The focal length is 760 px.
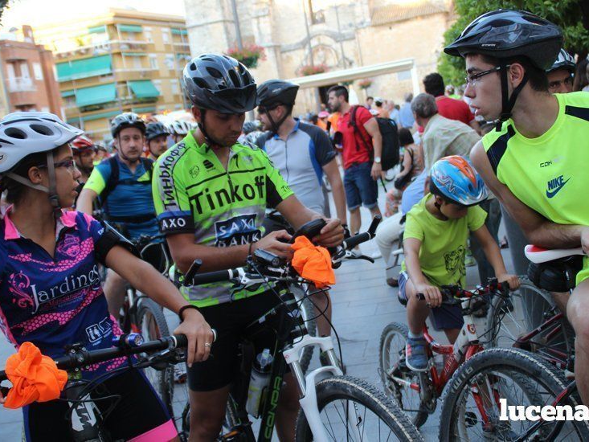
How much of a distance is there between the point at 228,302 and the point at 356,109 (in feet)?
26.3

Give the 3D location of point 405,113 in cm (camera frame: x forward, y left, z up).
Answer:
(1822, -268, 259)

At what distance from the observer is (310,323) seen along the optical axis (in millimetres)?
5803

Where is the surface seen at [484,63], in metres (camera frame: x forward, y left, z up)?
(3.01, -0.76, 0.63)

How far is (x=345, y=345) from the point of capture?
22.2 feet

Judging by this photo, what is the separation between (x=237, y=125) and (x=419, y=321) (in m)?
1.66

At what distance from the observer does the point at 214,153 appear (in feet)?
11.7

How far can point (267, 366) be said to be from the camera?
11.1 ft

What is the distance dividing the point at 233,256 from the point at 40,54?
6738 cm

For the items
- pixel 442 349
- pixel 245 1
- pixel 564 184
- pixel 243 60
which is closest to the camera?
pixel 564 184

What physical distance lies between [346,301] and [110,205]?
288cm

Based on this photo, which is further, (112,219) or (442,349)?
(112,219)

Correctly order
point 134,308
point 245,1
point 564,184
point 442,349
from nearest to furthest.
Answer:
1. point 564,184
2. point 442,349
3. point 134,308
4. point 245,1

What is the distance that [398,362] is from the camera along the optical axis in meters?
4.65

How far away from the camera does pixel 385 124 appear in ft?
37.6

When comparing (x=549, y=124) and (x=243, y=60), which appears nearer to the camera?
(x=549, y=124)

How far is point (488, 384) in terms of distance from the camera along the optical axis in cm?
321

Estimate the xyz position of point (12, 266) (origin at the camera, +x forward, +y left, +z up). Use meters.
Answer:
(2.92, 1.08, -0.17)

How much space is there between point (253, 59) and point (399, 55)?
17.8 metres

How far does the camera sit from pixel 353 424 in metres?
2.95

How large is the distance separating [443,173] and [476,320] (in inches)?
34.1

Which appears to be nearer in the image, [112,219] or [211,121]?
[211,121]

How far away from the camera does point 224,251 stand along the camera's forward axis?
11.1ft
